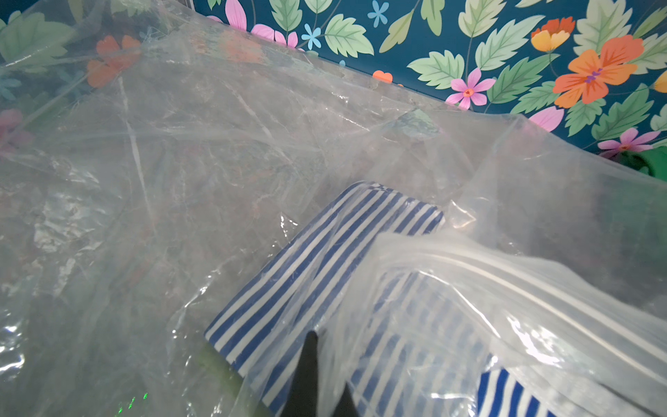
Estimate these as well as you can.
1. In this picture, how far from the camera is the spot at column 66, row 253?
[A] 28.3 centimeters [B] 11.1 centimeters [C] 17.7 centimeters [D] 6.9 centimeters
C
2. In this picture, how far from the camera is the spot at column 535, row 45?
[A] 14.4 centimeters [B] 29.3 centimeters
B
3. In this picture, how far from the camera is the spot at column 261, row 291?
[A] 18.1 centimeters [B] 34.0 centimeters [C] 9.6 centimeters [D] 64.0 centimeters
A
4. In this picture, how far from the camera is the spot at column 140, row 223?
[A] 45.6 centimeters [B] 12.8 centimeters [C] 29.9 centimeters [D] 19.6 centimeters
D
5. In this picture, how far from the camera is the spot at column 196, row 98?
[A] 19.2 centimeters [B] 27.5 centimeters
B
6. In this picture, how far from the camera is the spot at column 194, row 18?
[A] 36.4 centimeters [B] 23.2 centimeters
A
